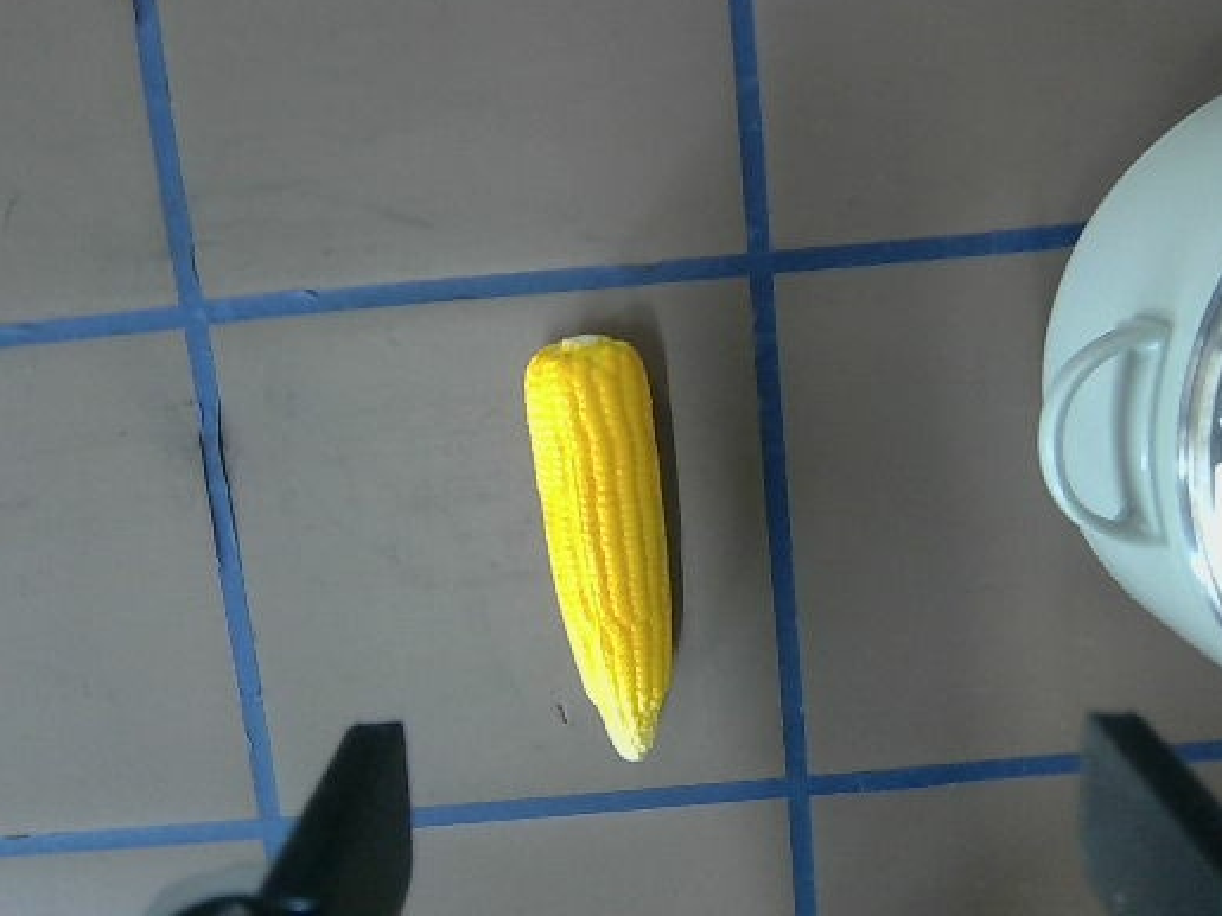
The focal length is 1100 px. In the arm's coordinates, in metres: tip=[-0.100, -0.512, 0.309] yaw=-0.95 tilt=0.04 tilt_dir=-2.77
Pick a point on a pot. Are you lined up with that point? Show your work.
Pot: at (1220, 428)
Going straight down, the gripper lands at: (687, 376)
Gap right in the picture ≈ 0.159 m
Gap up in the picture ≈ 0.006 m (measured parallel to the ground, though from here the point appears below the landing spot)
Picture right, in the arm's axes = (cos(yaw), sin(yaw)) = (cos(-0.95), sin(-0.95)) = (0.582, -0.813)
Picture up, in the arm's axes = (-sin(yaw), cos(yaw)) = (0.813, 0.582)
Move = gap right · picture right + gap up · picture up = 0.159 · (0.582, -0.813) + 0.006 · (0.813, 0.582) = (0.097, -0.126) m
Target = tip + move = (-0.100, -0.512) + (0.097, -0.126) = (-0.003, -0.638) m
Distance to move = √(0.097² + (-0.126)²) = 0.159 m
Lined up (within 0.02 m)? 0.159 ≥ 0.02, so no
